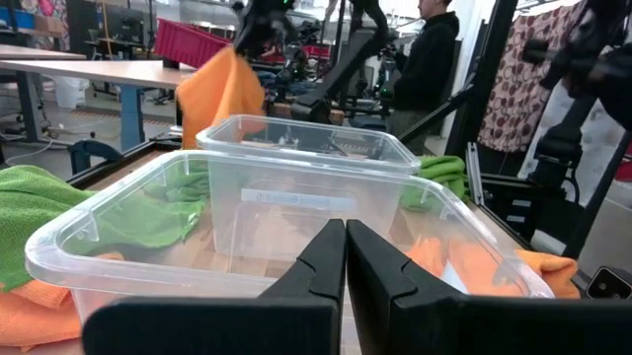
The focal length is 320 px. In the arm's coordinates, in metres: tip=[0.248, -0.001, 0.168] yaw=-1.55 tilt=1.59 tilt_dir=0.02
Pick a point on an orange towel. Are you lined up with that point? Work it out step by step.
Orange towel: pixel (40, 320)
Spot straight below the gripper: (334, 318)
Gap right in the image ≈ -0.211 m
Gap up in the image ≈ 0.101 m
Image right, in the arm's axes = (cos(yaw), sin(yaw)) = (cos(-1.55), sin(-1.55)) = (0.021, -1.000)
Image up, in the arm's axes = (-sin(yaw), cos(yaw)) = (1.000, 0.021)
Move = gap right × image right + gap up × image up = -0.211 × (0.021, -1.000) + 0.101 × (1.000, 0.021) = (0.097, 0.213) m
New position = tip + move = (0.248, -0.001) + (0.097, 0.213) = (0.345, 0.212) m
Distance to move = √(0.097² + 0.213²) = 0.234 m
Lined up (within 0.02 m)? 0.234 ≥ 0.02, so no
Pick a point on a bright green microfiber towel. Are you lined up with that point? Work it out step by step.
Bright green microfiber towel: pixel (148, 222)
Spot straight below the gripper: (334, 318)
Gap right in the image ≈ -0.133 m
Gap up in the image ≈ 0.123 m
Image right, in the arm's axes = (cos(yaw), sin(yaw)) = (cos(-1.55), sin(-1.55)) = (0.021, -1.000)
Image up, in the arm's axes = (-sin(yaw), cos(yaw)) = (1.000, 0.021)
Move = gap right × image right + gap up × image up = -0.133 × (0.021, -1.000) + 0.123 × (1.000, 0.021) = (0.120, 0.136) m
New position = tip + move = (0.248, -0.001) + (0.120, 0.136) = (0.368, 0.135) m
Distance to move = √(0.120² + 0.136²) = 0.181 m
Lined up (within 0.02 m)? 0.181 ≥ 0.02, so no
